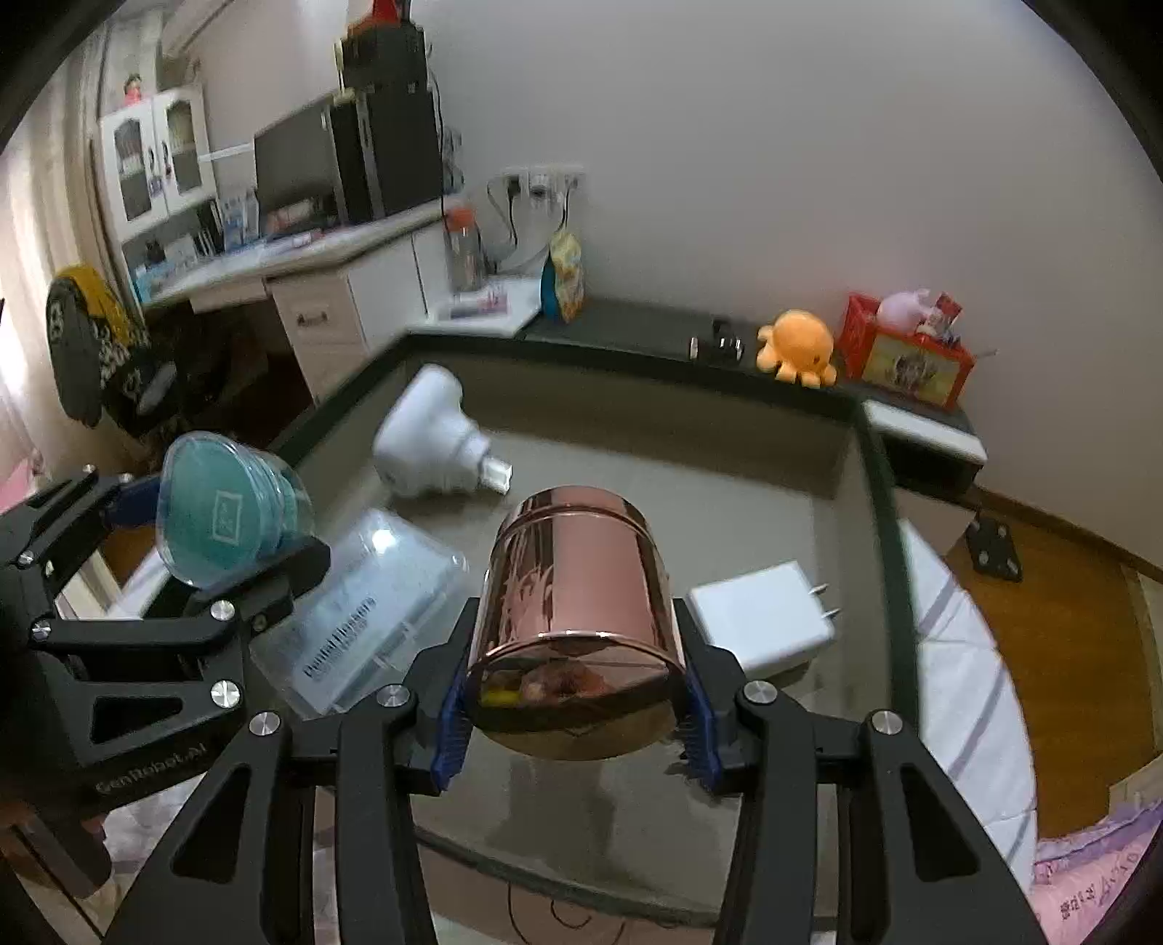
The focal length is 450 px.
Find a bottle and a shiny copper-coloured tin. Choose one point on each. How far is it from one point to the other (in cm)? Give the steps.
Bottle: pixel (466, 248), depth ≈ 108.5 cm
Shiny copper-coloured tin: pixel (582, 618), depth ≈ 7.9 cm
Gap across the image ≈ 77.6 cm
Depth gap = 108.5 - 7.9 = 100.6 cm
Distance = √(gap across the image² + depth gap²) = √(77.6² + 100.6²) = 127.1 cm
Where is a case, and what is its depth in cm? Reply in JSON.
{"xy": [226, 509], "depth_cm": 11.0}
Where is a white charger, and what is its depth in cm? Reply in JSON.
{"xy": [764, 622], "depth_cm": 14.6}
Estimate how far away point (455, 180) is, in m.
1.028
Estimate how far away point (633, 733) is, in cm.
8.7
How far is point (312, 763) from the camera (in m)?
0.060
